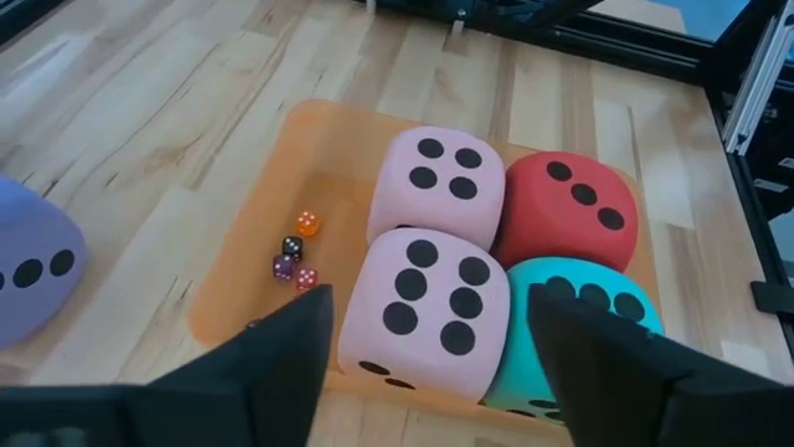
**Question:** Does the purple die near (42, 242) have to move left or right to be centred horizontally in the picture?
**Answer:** right

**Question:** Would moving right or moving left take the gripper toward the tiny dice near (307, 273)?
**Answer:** left

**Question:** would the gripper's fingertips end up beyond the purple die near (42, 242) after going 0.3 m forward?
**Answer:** Yes.

